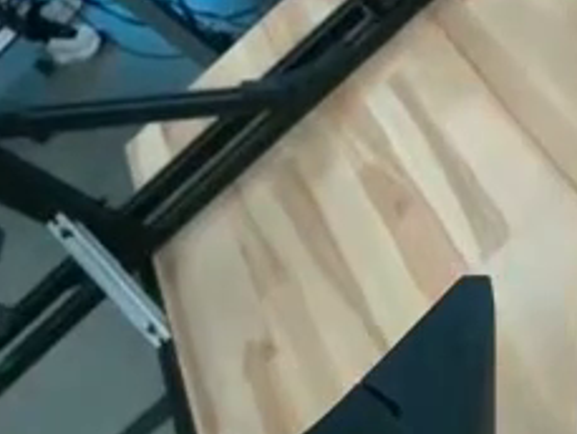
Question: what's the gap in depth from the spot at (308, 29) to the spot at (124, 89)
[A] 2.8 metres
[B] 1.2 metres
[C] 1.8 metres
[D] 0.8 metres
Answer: [C]

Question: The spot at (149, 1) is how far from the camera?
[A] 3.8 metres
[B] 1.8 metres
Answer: [B]

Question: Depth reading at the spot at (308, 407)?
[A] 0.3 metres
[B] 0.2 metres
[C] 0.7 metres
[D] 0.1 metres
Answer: [C]

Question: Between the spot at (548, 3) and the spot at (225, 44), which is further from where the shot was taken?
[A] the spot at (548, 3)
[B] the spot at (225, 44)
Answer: [B]

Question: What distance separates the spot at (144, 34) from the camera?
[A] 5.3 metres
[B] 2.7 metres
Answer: [B]

